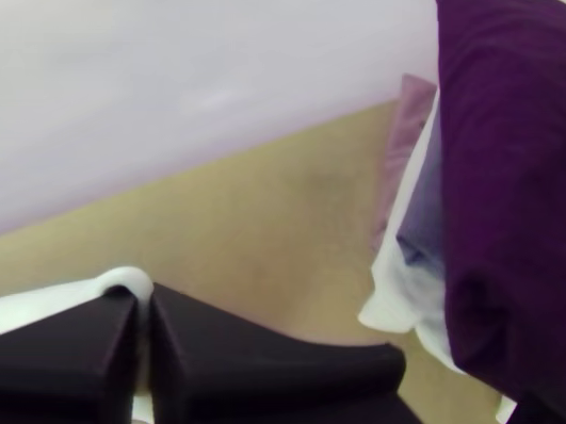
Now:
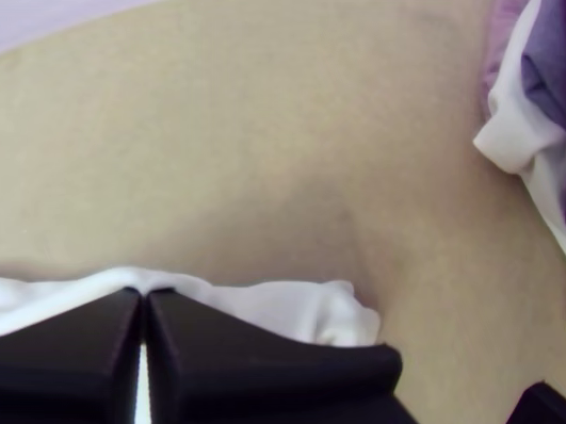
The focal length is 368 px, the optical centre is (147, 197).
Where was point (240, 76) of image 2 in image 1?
hidden
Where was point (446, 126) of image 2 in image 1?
[341, 290]
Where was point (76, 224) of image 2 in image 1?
hidden
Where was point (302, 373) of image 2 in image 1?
on the gripper
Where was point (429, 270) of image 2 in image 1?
hidden
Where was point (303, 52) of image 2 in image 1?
[202, 251]
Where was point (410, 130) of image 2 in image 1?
[306, 305]
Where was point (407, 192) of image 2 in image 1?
hidden
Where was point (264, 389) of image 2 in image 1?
on the gripper
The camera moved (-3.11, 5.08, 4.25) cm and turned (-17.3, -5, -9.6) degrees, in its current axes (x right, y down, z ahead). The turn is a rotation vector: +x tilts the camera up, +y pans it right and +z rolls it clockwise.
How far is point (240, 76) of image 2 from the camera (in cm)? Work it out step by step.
Same point in image 1: hidden, so can't triangulate
Depth ≈ 18.4 cm
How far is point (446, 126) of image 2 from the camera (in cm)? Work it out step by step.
Same point in image 1: (341, 290)
Lens distortion: too large to triangulate
Depth ≈ 13.2 cm
